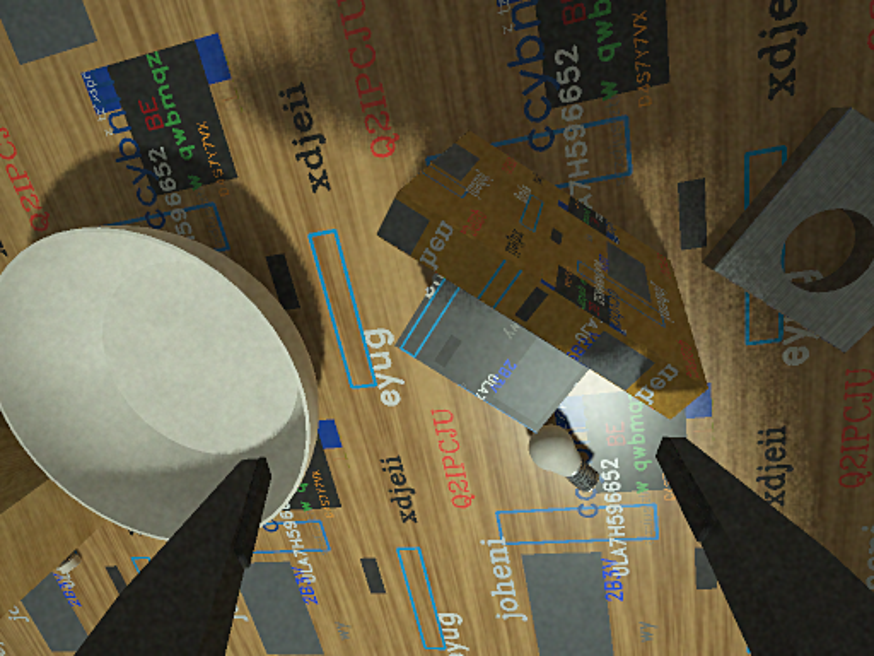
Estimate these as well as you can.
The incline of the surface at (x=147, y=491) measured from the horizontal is 66°.
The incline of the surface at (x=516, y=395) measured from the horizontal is 0°.
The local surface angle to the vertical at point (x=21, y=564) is 0°.
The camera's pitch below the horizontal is 67°.
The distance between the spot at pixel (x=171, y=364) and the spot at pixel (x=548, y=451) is 7.3 inches.
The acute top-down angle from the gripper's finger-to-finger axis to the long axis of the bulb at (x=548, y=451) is 43°.
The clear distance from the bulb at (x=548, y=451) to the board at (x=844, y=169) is 3.5 inches.
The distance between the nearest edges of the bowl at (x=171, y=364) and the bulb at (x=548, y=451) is 3.7 inches.
